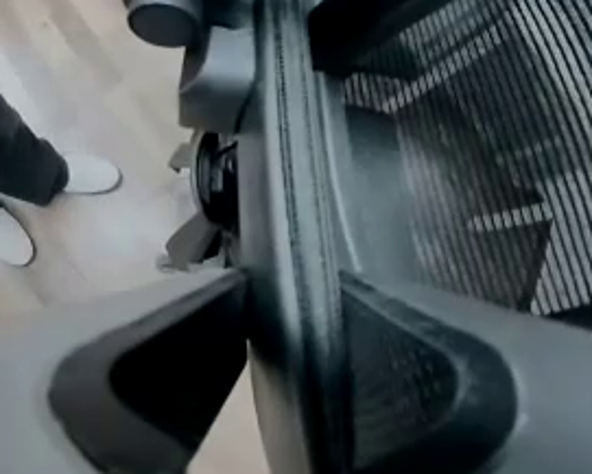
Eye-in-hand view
The spot at (x=75, y=171) sits 0.922 m from the camera.
From where the picture was taken, the spot at (x=40, y=22) is about 0.843 m away.
In this image, the depth of the spot at (x=73, y=16) is roughly 0.885 m.
In the real scene, the spot at (x=70, y=269) and the spot at (x=84, y=81) are separated by 0.610 m, point to point.
Straight-line distance, the spot at (x=173, y=136) to the spot at (x=36, y=62): 0.569 m.
The spot at (x=84, y=81) sits 0.920 m from the camera.
The spot at (x=36, y=62) lies at roughly 0.853 m from the camera.
